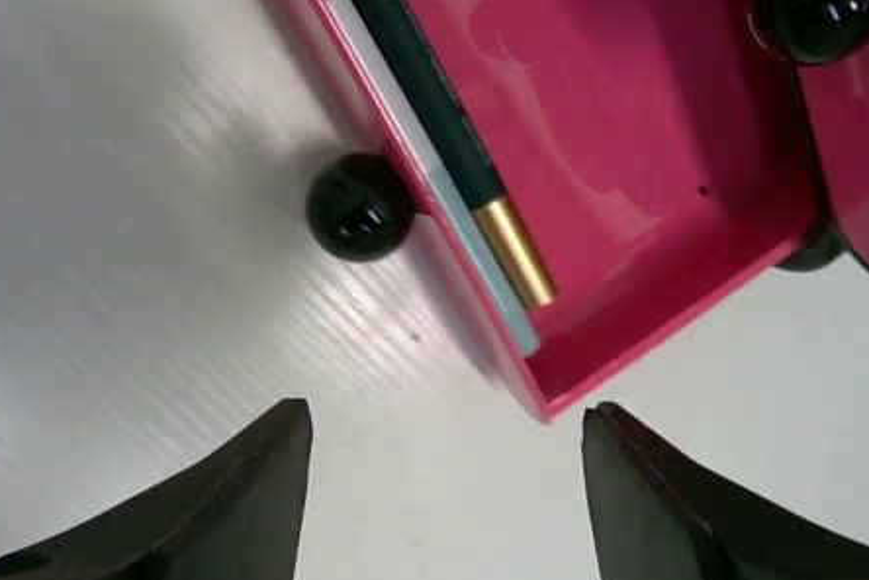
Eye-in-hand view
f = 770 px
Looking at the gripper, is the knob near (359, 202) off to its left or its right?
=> left
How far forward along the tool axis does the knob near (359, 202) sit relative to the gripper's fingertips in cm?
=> 7.4 centimeters
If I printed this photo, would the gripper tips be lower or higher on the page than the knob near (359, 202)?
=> lower
